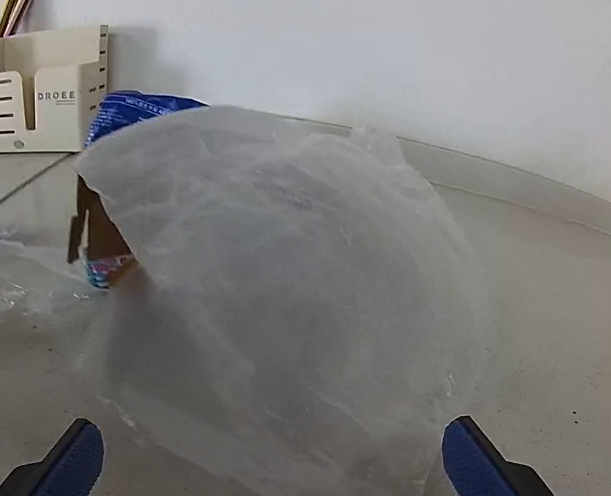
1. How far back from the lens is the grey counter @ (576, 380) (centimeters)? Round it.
25 cm
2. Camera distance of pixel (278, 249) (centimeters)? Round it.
18 cm
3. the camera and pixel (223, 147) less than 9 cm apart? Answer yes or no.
no
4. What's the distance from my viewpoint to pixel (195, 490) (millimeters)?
148 mm
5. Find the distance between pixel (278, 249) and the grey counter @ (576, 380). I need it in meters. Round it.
0.24 m
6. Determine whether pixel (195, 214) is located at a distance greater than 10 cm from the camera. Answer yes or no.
yes
